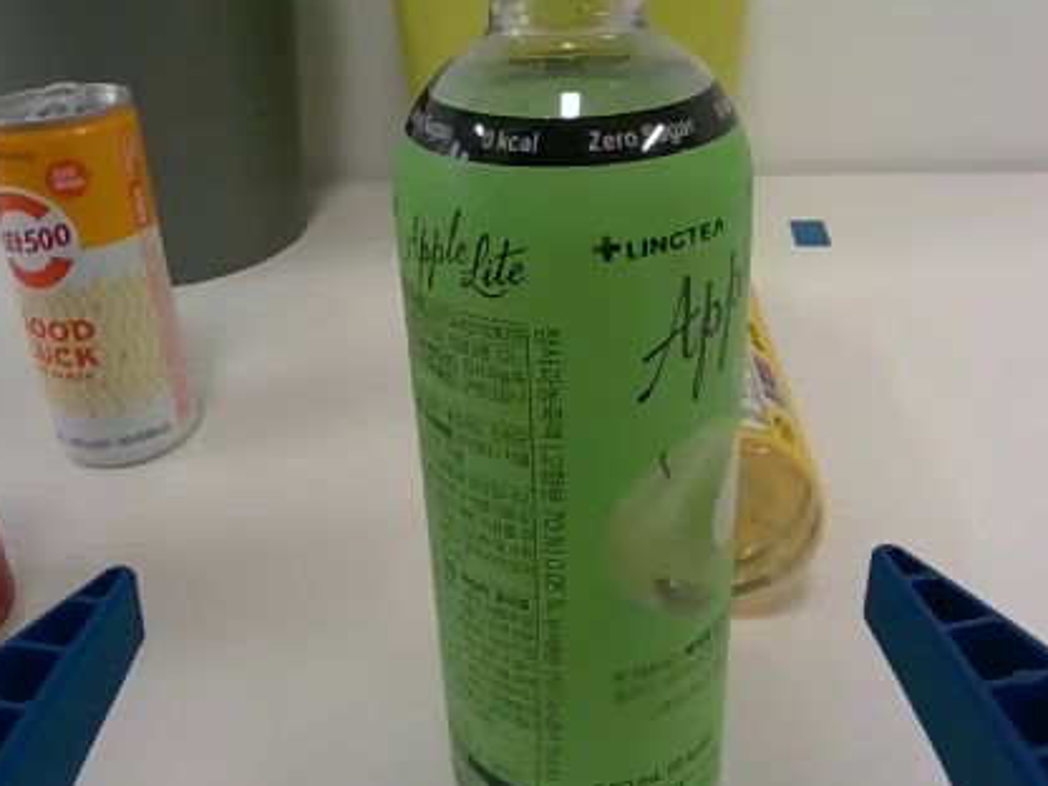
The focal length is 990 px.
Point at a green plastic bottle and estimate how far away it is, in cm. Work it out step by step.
Pixel: (580, 374)
Opposite edges: (409, 350), (744, 350)
Apparent span = 744 − 409 = 335 px
Actual span ≈ 5.9 cm
Distance = focal length × actual span ÷ apparent span = 990 × 5.9 ÷ 335 = 17.4 cm
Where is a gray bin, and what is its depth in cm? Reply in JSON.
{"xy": [137, 18], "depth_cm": 45.7}
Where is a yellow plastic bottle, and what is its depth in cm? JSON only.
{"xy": [782, 472], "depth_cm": 26.3}
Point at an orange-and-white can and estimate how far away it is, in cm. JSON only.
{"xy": [81, 275], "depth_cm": 33.3}
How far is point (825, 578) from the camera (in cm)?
30.0
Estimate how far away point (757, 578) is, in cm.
28.1
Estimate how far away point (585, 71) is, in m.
0.153
